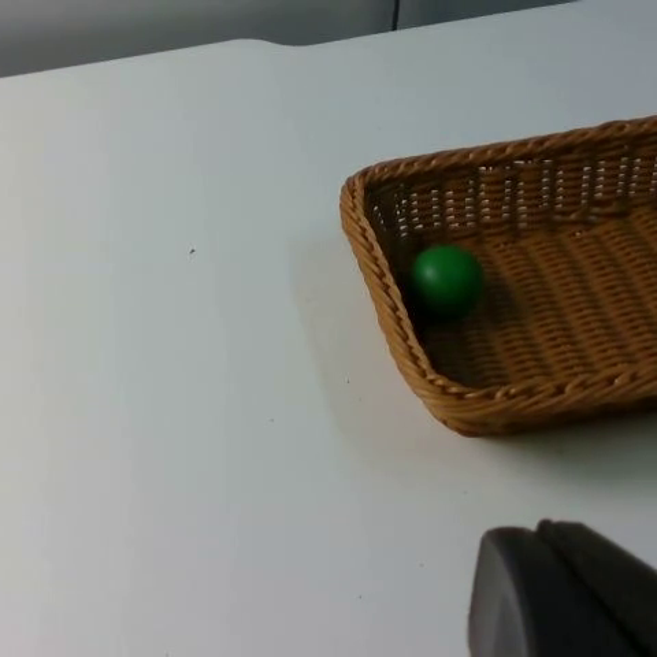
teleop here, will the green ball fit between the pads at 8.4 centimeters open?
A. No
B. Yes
B.
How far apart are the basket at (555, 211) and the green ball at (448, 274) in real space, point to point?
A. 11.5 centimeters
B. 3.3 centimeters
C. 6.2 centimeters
A.
